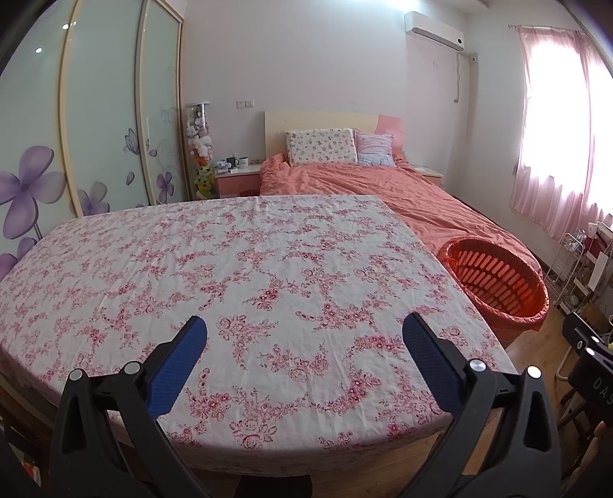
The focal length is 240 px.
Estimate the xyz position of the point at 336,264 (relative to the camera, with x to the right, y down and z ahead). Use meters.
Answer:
(0.049, 0.022, 0.366)

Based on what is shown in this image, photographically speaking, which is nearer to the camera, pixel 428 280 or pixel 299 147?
pixel 428 280

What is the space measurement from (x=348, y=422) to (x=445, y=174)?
3395 millimetres

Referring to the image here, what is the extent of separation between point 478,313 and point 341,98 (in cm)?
249.9

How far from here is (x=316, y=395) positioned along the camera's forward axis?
188 millimetres

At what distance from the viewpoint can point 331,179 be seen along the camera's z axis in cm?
170.4

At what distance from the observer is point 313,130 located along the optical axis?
6.799ft

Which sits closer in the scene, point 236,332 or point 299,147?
point 236,332

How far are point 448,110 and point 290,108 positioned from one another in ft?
6.67

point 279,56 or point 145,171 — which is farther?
point 279,56

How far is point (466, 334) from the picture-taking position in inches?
9.27

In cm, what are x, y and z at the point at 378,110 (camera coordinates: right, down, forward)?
(81.4, -154.7, 221.1)

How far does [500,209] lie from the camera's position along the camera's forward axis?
2.09 metres

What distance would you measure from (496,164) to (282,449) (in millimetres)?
3231

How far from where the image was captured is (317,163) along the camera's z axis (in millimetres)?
2075

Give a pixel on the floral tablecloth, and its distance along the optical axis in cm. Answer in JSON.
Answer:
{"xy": [245, 268], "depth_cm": 35.3}

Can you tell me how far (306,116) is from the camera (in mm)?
2095

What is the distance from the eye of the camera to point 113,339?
210 mm
